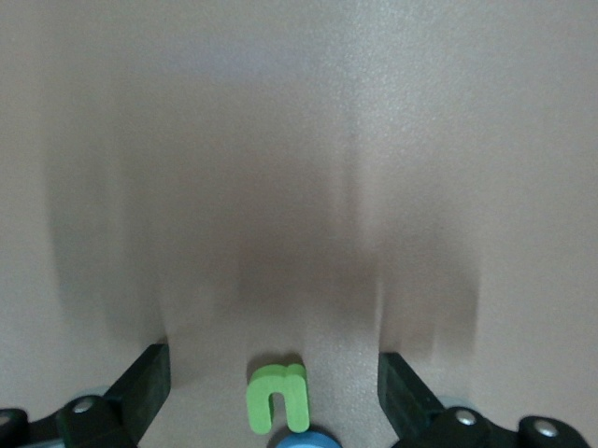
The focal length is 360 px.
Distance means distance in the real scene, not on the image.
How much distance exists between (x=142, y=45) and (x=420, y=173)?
10.9cm

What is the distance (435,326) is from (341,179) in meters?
0.066

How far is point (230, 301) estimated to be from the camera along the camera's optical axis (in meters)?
0.140

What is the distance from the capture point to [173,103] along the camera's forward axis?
13.0 centimetres

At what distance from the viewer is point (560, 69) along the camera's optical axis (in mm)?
123

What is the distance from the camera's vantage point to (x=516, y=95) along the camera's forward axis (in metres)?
0.124

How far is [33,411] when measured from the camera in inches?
5.90

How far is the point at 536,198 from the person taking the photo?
129 mm

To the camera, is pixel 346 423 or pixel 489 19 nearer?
pixel 489 19

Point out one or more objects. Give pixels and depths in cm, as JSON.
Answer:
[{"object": "green letter", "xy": [296, 399], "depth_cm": 13.6}]

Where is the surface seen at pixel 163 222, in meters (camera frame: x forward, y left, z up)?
(0.136, 0.052, 0.002)

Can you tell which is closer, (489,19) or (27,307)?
(489,19)

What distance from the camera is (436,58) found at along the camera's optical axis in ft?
0.407

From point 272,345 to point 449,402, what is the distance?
0.073 meters

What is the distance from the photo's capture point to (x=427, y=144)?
128 mm

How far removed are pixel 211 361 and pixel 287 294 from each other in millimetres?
42

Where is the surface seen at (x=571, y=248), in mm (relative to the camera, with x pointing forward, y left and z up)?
(131, -98, -8)
